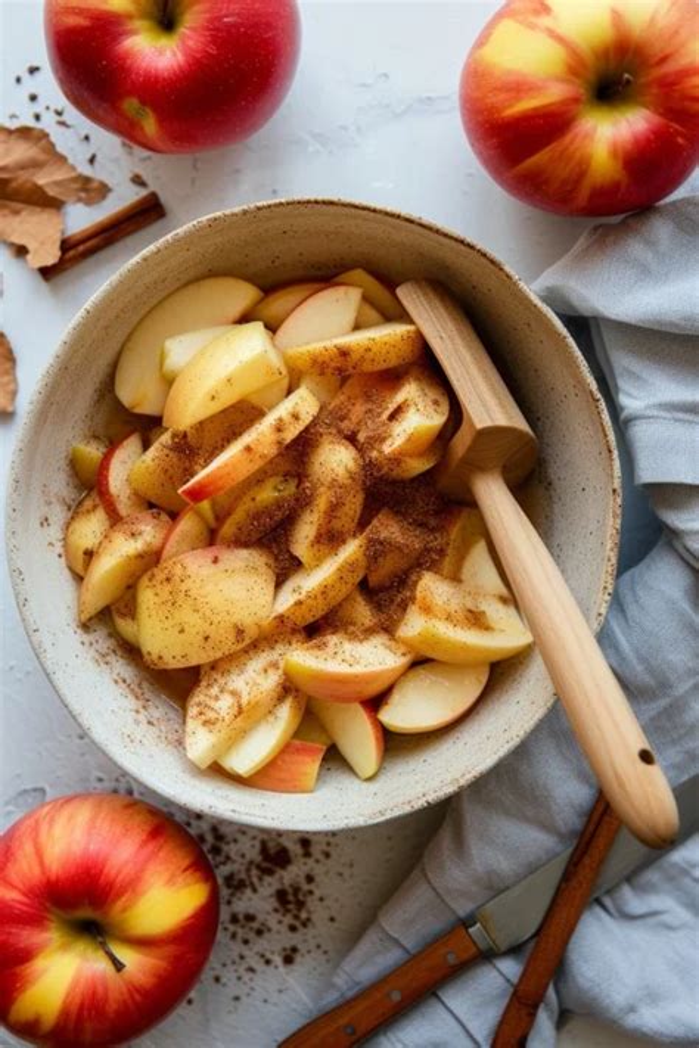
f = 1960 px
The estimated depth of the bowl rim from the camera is 63.9 centimetres.
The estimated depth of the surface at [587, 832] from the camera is 68.6 centimetres.
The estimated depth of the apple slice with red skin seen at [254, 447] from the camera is 63.6 centimetres.
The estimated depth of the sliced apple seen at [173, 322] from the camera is 66.5 centimetres.
